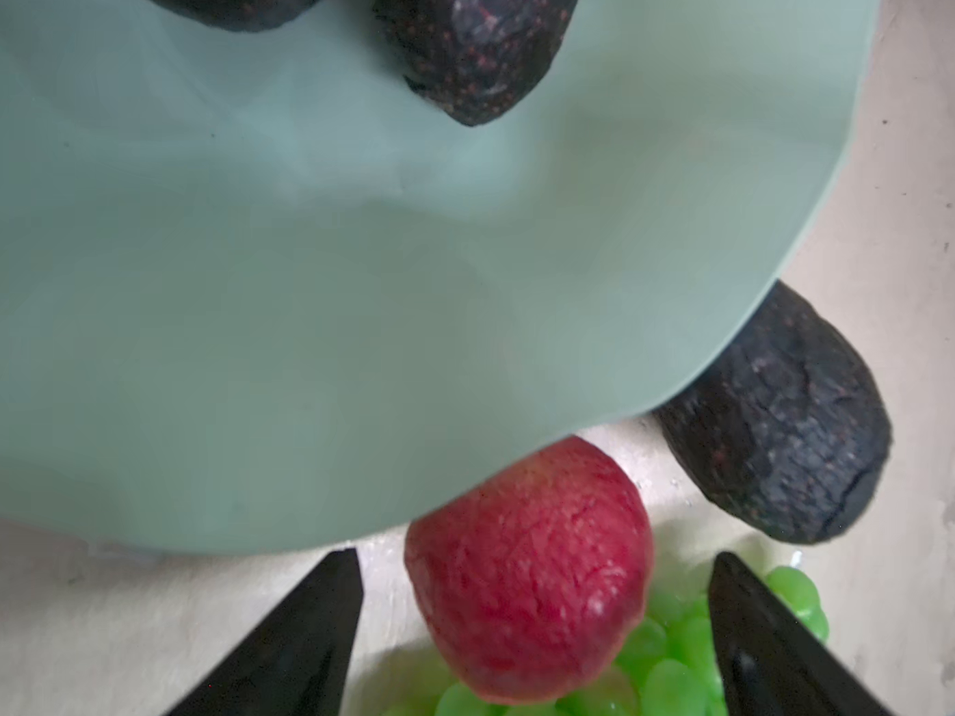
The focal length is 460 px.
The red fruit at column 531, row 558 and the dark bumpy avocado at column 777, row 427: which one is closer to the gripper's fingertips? the red fruit
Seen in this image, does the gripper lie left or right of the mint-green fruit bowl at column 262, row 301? right
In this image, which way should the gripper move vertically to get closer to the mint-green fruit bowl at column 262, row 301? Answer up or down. up
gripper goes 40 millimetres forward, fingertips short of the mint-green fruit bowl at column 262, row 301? no
